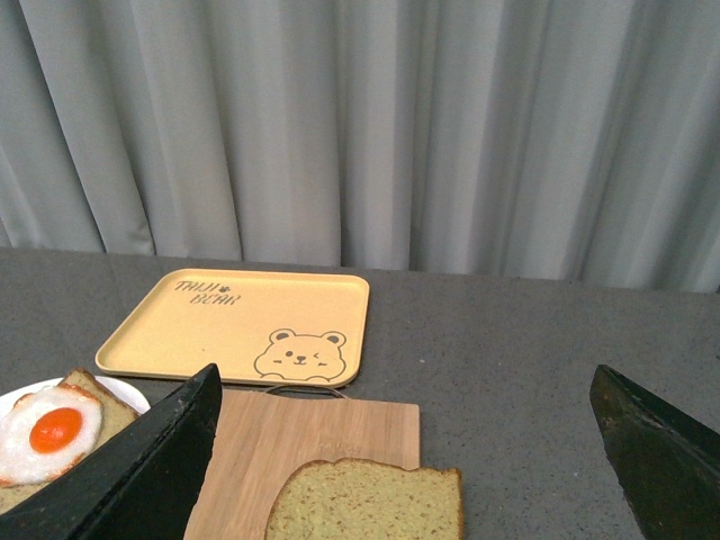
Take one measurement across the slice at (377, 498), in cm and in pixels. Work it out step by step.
Physical size ≈ 14.4 cm
Edge pixels: (277, 498), (460, 498)
Size in pixels = 460 - 277 = 183 px
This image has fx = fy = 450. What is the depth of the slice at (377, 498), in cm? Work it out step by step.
Depth = focal length · physical size / size in pixels = 450 · 14.4 / 183 = 35.4 cm
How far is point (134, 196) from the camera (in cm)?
71.0
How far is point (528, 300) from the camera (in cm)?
64.6
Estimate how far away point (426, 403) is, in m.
0.474
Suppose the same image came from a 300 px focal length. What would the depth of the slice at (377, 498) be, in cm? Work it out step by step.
Depth = focal length · physical size / size in pixels = 300 · 14.4 / 183 = 23.6 cm
